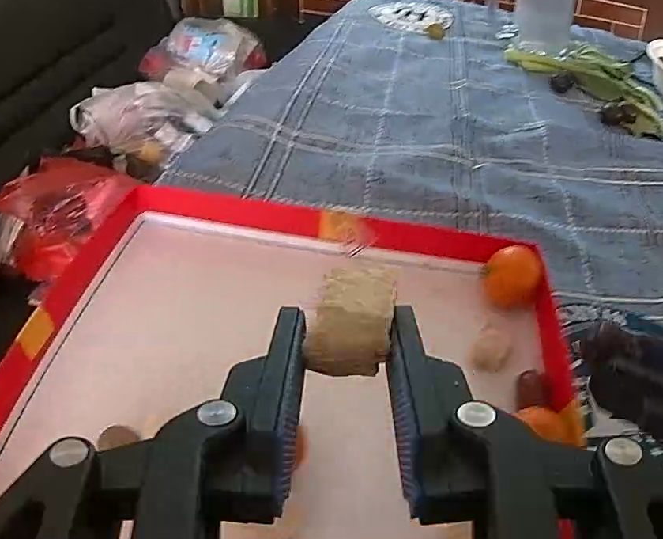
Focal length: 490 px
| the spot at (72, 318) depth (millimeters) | 237 |
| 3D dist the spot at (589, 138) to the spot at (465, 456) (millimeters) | 420 |
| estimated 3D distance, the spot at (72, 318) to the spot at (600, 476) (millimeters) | 251 |
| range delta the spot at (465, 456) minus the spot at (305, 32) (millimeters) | -1078 |
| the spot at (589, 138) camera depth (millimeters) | 402 |
